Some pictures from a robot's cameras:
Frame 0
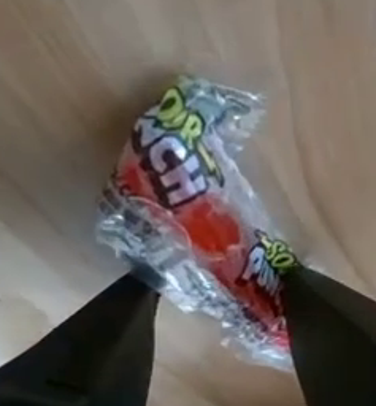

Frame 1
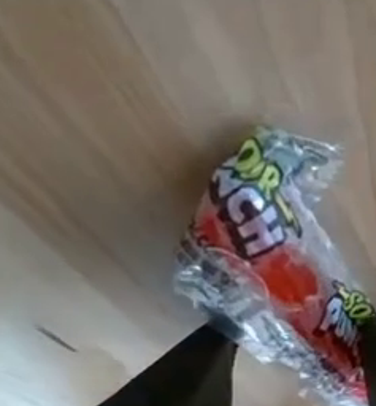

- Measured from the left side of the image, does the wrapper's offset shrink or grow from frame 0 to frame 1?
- Grow.
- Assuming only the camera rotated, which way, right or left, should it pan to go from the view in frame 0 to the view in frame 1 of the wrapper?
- Left.
